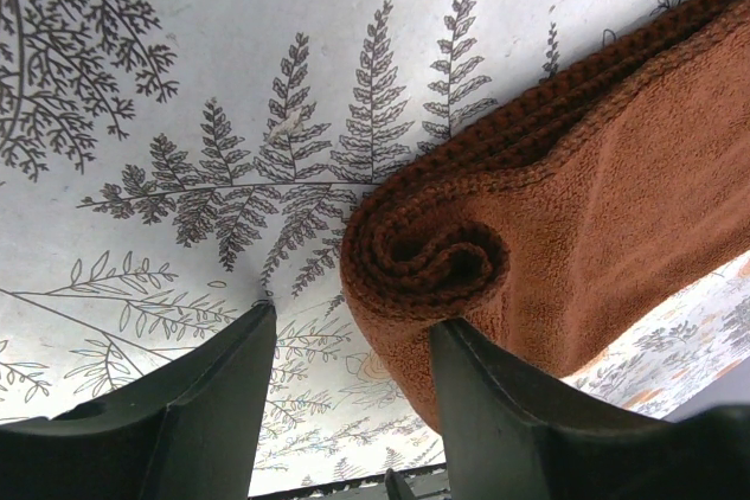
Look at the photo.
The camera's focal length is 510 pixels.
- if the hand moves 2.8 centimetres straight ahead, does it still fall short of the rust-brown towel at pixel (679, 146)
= Yep.
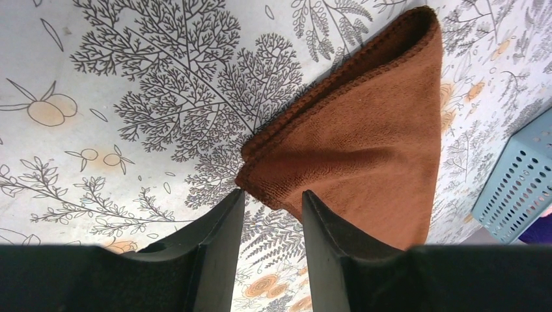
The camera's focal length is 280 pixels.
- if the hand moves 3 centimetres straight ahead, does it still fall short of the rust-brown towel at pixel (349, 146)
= Yep.
